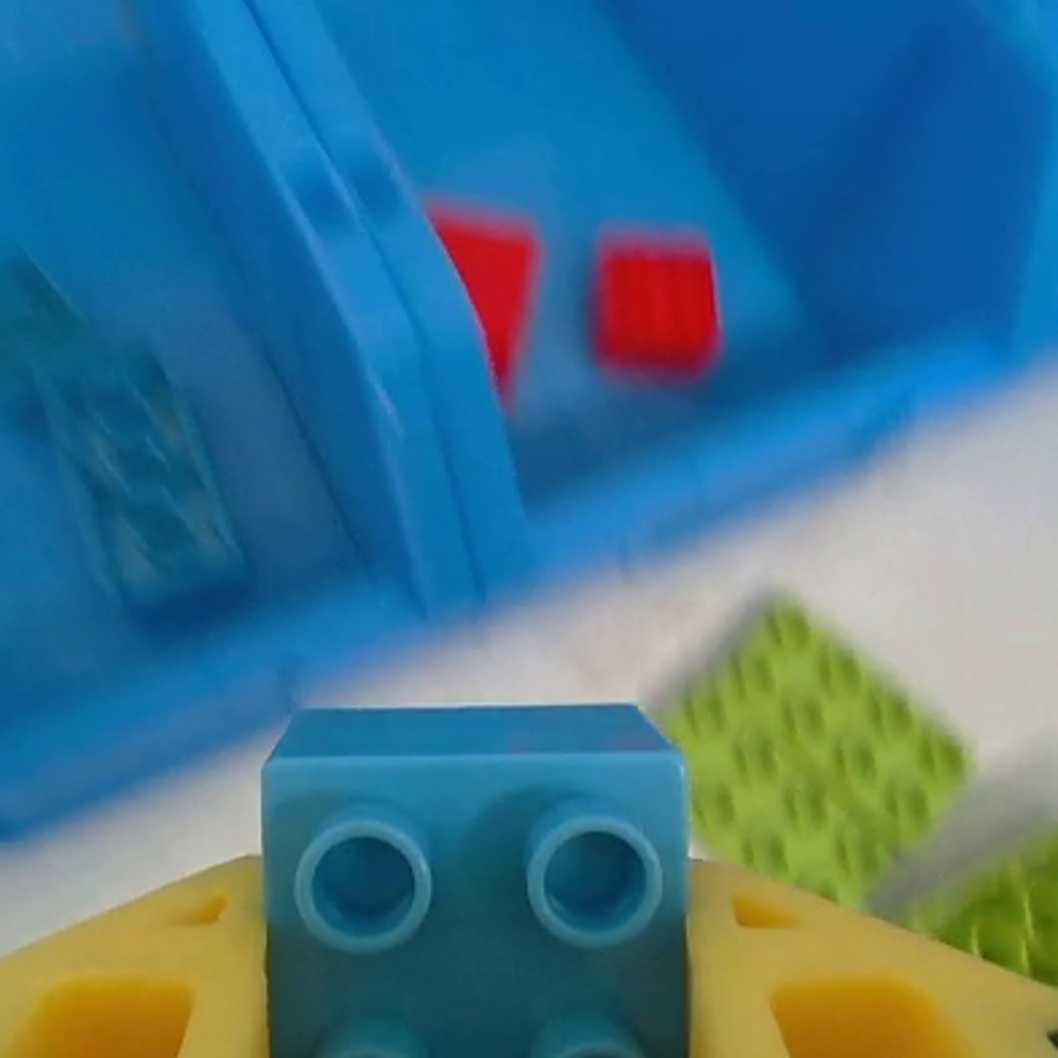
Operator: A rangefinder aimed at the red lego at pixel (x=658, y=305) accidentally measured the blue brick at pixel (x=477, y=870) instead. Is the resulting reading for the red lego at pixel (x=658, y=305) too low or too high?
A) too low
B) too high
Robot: A
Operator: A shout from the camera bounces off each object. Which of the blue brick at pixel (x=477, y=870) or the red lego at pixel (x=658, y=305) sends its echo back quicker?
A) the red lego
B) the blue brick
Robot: B
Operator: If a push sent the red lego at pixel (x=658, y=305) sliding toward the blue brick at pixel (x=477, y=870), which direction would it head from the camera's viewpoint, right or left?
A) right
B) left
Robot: B
